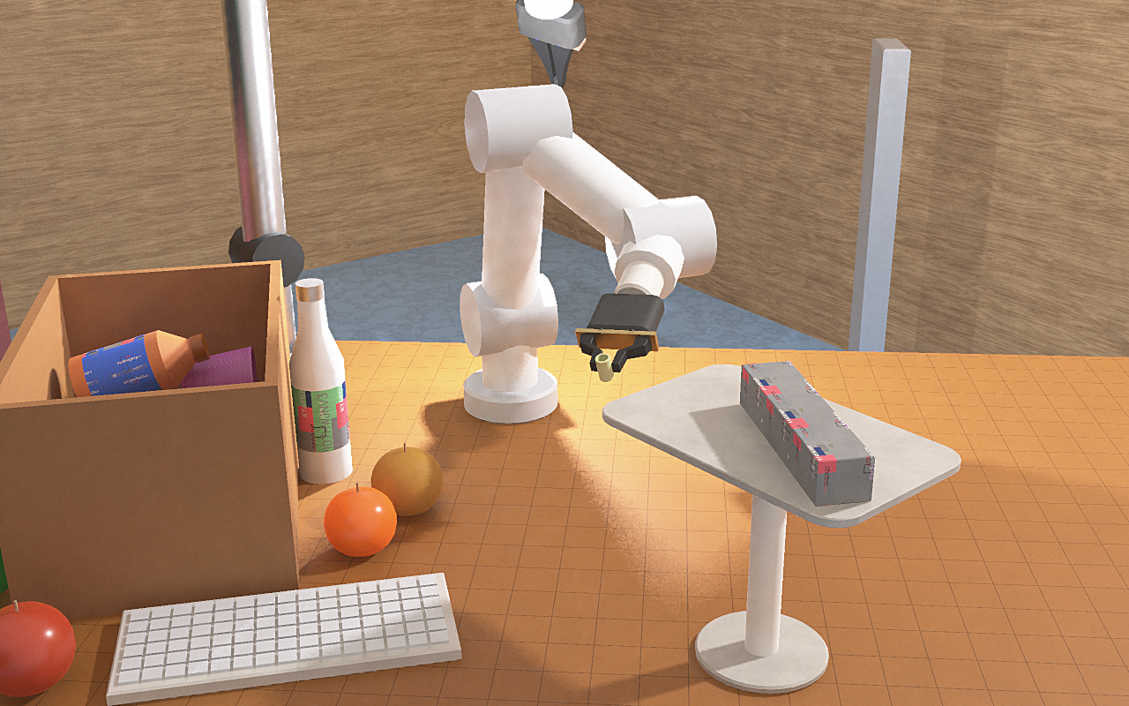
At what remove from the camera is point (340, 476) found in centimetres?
145.2

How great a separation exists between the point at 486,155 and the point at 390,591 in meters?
0.50

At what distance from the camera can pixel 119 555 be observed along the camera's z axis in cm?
118.5

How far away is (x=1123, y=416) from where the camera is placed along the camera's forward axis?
1590 millimetres

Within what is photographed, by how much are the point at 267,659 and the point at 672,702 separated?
1.156 ft

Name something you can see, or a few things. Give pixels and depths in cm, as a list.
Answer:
- bottle (137, 364): 136.6 cm
- cap (604, 367): 129.2 cm

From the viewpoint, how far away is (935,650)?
1139mm

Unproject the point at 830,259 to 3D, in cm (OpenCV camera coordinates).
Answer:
(85.4, -30.2, 408.5)

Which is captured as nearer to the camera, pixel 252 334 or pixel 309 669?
pixel 309 669

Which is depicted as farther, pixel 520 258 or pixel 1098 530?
pixel 520 258

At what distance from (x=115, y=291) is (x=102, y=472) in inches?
14.68

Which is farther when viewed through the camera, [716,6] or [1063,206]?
[716,6]

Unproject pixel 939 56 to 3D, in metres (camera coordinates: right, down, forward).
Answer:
(1.049, -0.830, 3.558)

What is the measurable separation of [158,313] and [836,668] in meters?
0.86

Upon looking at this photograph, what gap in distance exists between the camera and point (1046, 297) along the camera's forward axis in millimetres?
3445

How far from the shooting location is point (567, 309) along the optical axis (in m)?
4.51

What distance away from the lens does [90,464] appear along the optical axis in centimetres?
114.7

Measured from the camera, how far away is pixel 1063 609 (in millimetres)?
1197
